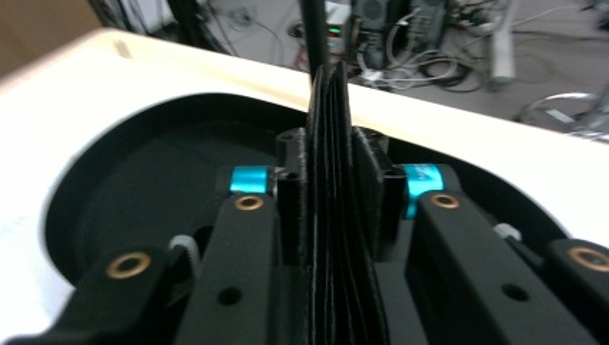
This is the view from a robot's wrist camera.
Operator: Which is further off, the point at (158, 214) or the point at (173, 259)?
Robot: The point at (158, 214).
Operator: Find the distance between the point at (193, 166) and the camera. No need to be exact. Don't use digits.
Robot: Twenty-two centimetres.
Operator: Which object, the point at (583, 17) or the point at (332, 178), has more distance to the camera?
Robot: The point at (583, 17).
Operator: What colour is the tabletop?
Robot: The tabletop is white or cream.
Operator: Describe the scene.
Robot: A black gripper with two jaws is closed around a thin, dark, layered item above a pale tabletop. A round black object lies on the table behind it. Beyond the table edge, cables and electronic equipment are scattered on a grey floor.
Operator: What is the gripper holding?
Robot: It is holding a thin, dark item with several layers or folds, pinched upright between its jaws.
